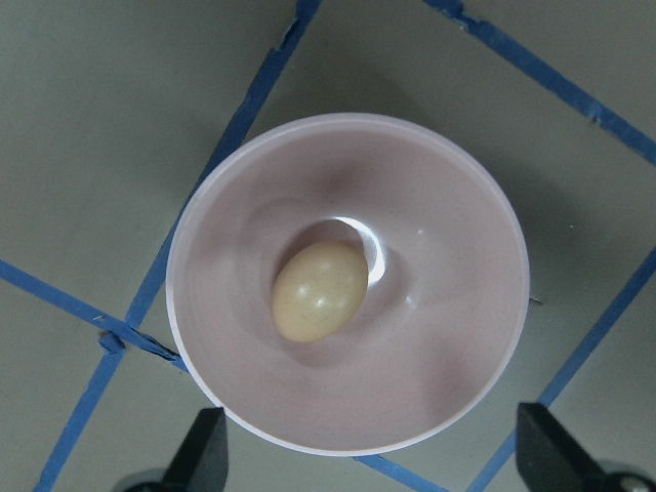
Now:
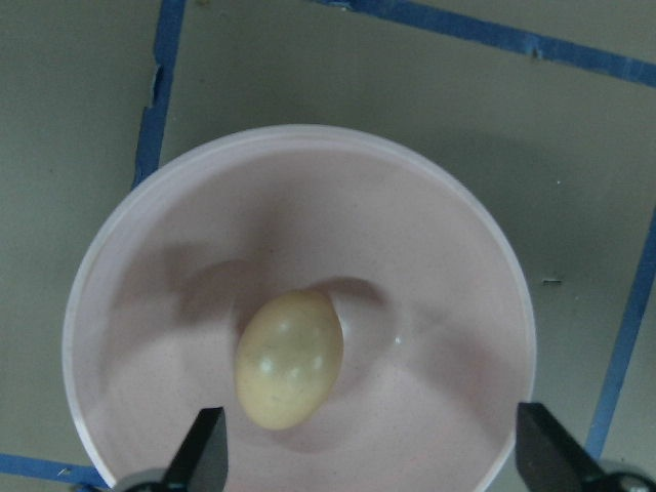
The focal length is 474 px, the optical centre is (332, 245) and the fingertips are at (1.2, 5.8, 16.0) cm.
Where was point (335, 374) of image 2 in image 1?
[352, 314]
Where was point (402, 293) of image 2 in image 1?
[421, 270]
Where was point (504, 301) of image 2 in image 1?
[505, 303]
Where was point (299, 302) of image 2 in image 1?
[344, 251]
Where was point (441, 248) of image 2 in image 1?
[469, 247]
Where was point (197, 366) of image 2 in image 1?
[243, 271]
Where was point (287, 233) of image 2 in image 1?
[350, 192]
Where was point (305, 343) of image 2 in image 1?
[340, 284]
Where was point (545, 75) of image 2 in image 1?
[595, 139]
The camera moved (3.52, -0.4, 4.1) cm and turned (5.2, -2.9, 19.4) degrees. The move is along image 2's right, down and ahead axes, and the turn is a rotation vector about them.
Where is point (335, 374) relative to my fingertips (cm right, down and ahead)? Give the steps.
Same point in image 1: (352, 314)
Lens distortion: small
Corrected for the turn = (352, 314) rotated by (-5.2, 2.9, -19.4) degrees = (406, 343)
Disparity in x = 406 - 335 = 71 px
Pixels from centre = 406 - 332 = 74 px
Depth = (focal length · move right - pixels from centre · move ahead) / disparity = (474 · 3.52 - 74 · 4.1) / 71 = (1668.48 - 303.4) / 71 = 1365.08 / 71 = 19.2 cm
Right of the camera = (x - centre x) · depth / focal length = (335 - 332) · 19.2 / 474 = 0.1 cm
Down from the camera = (y - centre y) · depth / focal length = (374 - 245) · 19.2 / 474 = 5.2 cm
From the fingertips = (right, down, depth) - fingertips = (0.1, 5.2, 19.2) - (1.2, 5.8, 16.0) = (-1.1, -0.6, 3.2) cm
Between the fingers? no
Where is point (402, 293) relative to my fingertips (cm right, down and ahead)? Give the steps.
Same point in image 1: (421, 270)
Lens distortion: small
Corrected for the turn = (421, 270) rotated by (-5.2, 2.9, -19.4) degrees = (457, 277)
Disparity in x = 457 - 402 = 55 px
Pixels from centre = 457 - 332 = 125 px
Depth = (focal length · move right - pixels from centre · move ahead) / disparity = (474 · 3.52 - 125 · 4.1) / 55 = (1668.48 - 512.5) / 55 = 1155.98 / 55 = 21.0 cm
Right of the camera = (x - centre x) · depth / focal length = (402 - 332) · 21.0 / 474 = 3.1 cm
Down from the camera = (y - centre y) · depth / focal length = (293 - 245) · 21.0 / 474 = 2.1 cm
From the fingertips = (right, down, depth) - fingertips = (3.1, 2.1, 21.0) - (1.2, 5.8, 16.0) = (1.9, -3.7, 5.0) cm
Between the fingers? no
